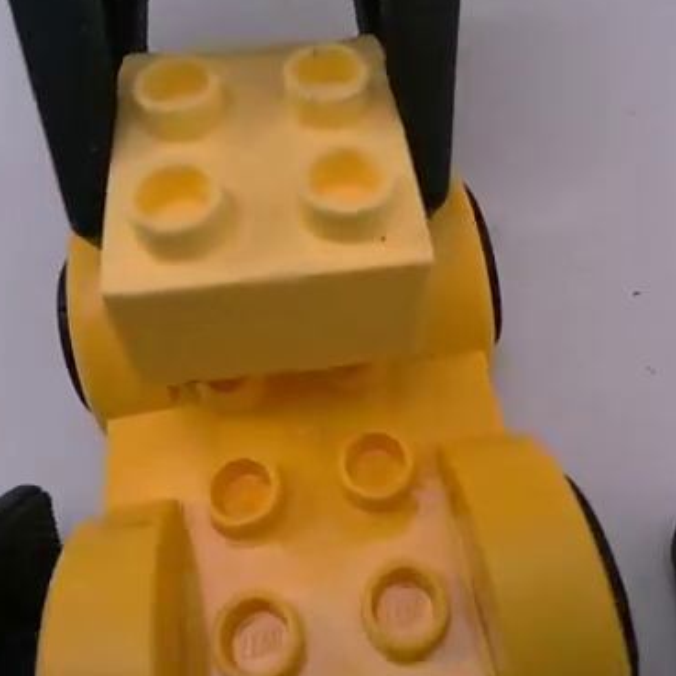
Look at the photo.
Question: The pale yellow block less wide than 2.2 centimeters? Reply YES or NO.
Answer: NO.

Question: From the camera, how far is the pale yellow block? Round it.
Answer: Around 8 centimeters.

